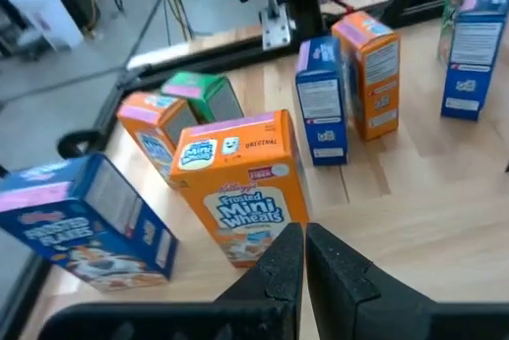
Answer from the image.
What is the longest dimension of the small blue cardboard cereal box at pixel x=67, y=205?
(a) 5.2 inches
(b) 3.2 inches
a
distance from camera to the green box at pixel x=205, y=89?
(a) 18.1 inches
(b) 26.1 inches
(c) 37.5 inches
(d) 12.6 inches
d
